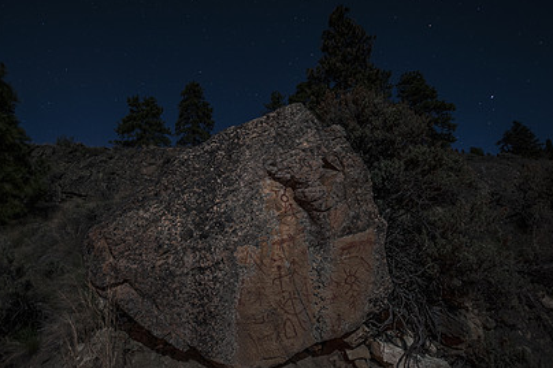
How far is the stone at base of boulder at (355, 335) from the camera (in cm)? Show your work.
Edges: (347, 345), (369, 328)
Real span ≈ 30.2 cm
Apparent span = √((369 − 347)² + (345 − 328)²) = 28 px
Focal length ≈ 240 px
Depth = focal length × real span ÷ apparent span = 240 × 30.2 ÷ 28 = 258.9 cm
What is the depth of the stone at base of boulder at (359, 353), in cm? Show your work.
Edges: (346, 356), (369, 350)
Real span ≈ 25.1 cm
Apparent span = √((369 − 346)² + (356 − 350)²) = 24 px
Depth = focal length × real span ÷ apparent span = 240 × 25.1 ÷ 24 = 251.0 cm
